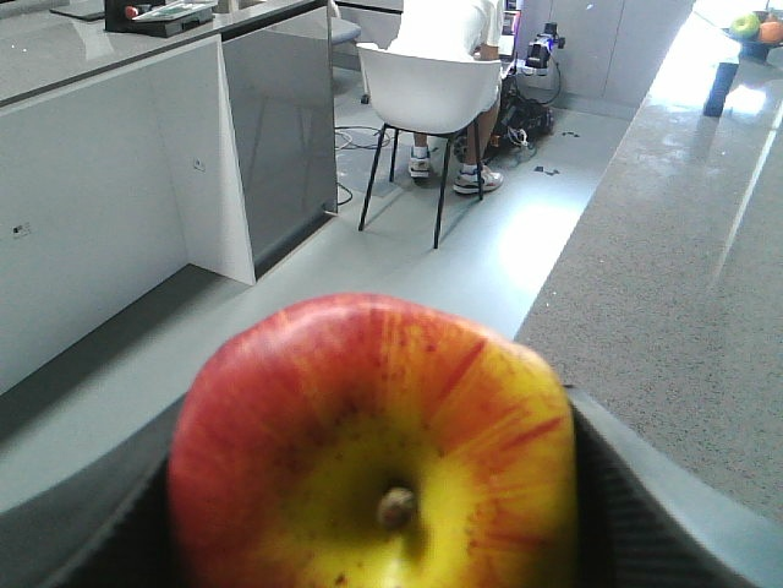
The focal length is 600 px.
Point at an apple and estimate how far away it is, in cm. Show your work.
Position in the image: (368, 441)
Edges: (173, 440), (573, 440)
Apparent size = 573 - 173 = 400 px
Real size ≈ 6.0 cm
Distance = focal length · real size / apparent size = 600 · 6.0 / 400 = 9.0 cm
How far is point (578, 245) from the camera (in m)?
1.021
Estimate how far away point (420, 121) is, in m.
2.394
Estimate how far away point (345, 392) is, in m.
0.090
